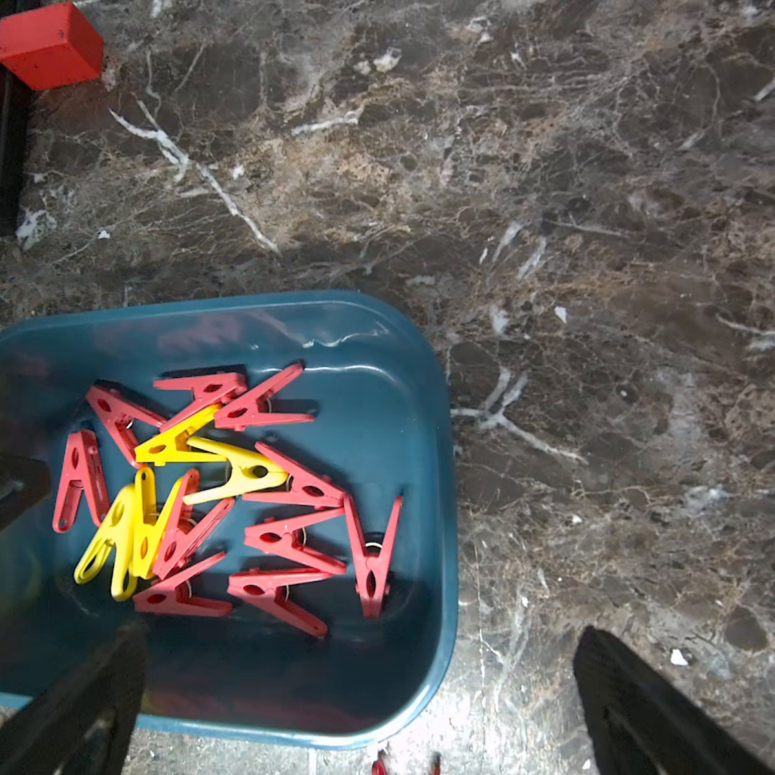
If the yellow clothespin at x=254, y=472 and the red block at x=51, y=46 got mixed up and traded places, where would the yellow clothespin at x=254, y=472 sit relative to the red block at x=51, y=46 afterward, right or left?

left

Placing a thin print of this photo face up on a lightbox and looking down, which side would the red block at x=51, y=46 appear on: right or left?

left

Suppose a pointer is wrongly resting on the red clothespin at x=81, y=461 instead of the yellow clothespin at x=254, y=472. To fix it, should it slide left or right in the picture?

right

